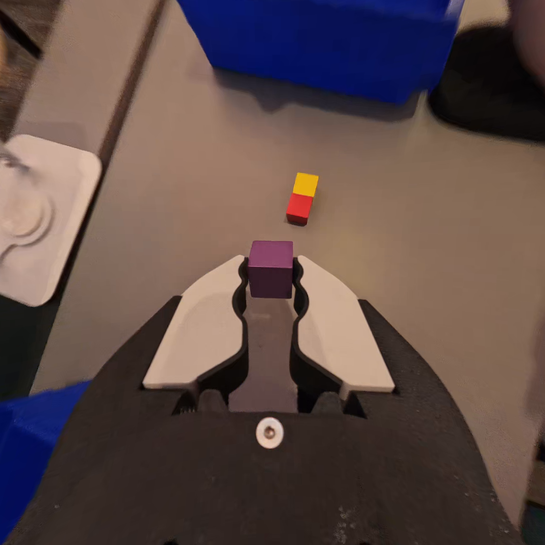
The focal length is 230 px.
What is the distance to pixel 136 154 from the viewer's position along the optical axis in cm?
32.1

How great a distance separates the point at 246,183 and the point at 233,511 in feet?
0.99

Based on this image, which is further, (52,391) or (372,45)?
(52,391)

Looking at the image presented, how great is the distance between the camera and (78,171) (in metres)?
0.33

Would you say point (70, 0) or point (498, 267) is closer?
point (498, 267)

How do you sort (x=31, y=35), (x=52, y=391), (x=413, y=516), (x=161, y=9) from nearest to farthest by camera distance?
(x=413, y=516) → (x=52, y=391) → (x=161, y=9) → (x=31, y=35)

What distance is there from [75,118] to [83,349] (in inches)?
13.18

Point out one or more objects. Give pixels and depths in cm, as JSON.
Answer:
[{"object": "yellow cube", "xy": [306, 184], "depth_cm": 26.2}, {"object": "blue bin", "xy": [318, 44], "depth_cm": 23.9}, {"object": "red cube", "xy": [299, 208], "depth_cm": 26.1}, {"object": "purple cube", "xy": [270, 268], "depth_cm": 12.0}]

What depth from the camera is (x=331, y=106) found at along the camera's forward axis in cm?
29.4

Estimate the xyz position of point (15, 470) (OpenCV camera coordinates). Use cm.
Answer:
(-26.5, 20.4, 23.5)

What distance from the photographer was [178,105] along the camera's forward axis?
0.32 m

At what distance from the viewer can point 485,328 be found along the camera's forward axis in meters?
0.25

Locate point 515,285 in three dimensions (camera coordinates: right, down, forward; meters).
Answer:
(0.264, 0.014, 0.248)

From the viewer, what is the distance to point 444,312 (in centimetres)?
25.3

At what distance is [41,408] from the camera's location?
21.1 cm

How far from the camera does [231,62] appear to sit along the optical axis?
0.30 metres

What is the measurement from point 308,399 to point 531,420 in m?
0.23

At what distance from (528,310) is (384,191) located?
0.649 feet
